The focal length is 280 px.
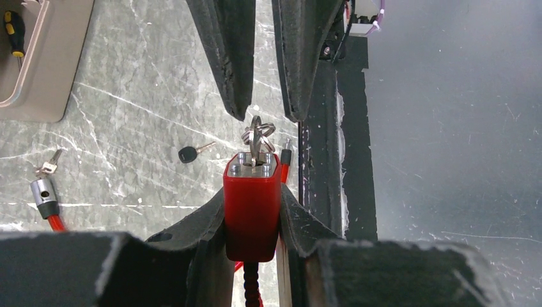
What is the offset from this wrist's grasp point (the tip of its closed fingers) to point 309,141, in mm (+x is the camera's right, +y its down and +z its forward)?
(72, -42, 320)

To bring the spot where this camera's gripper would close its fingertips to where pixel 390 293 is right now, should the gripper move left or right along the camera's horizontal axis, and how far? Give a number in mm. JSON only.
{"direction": "right", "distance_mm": 20}

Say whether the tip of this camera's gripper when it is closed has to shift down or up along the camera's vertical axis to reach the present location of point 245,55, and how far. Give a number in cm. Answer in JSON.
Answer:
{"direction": "up", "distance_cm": 5.3}

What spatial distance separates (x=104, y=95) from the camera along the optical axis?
1.575ft

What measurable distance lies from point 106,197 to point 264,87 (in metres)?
0.319

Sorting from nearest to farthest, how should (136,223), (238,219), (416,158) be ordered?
(238,219), (136,223), (416,158)

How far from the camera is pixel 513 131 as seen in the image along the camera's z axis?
19.07 inches

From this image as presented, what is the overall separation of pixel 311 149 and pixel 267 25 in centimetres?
25.3

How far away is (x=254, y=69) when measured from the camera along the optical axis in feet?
1.637

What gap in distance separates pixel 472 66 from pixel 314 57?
57.1 cm

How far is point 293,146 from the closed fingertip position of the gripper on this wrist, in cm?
32.4

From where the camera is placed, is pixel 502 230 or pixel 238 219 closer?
pixel 238 219

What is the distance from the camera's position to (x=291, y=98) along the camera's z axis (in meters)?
0.090

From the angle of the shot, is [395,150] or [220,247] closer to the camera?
[220,247]

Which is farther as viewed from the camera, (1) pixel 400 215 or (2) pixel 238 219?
(1) pixel 400 215

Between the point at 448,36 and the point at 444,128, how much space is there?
19.0 centimetres

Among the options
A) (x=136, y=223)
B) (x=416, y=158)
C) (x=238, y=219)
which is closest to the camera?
(x=238, y=219)

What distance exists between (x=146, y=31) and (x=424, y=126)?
1.752ft

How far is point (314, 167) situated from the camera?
1.506ft

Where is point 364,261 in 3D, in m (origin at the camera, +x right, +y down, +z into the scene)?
(0.011, 0.013, 0.033)

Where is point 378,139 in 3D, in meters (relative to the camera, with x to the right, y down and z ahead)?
(0.185, -0.027, 0.471)

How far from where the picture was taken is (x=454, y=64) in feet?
1.675

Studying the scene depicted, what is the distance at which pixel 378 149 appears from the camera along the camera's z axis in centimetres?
46.7

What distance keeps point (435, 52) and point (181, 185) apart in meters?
0.521

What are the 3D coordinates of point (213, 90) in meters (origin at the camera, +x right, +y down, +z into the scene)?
(-0.100, -0.114, 0.488)

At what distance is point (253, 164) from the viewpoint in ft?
0.318

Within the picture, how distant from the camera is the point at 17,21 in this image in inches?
19.01
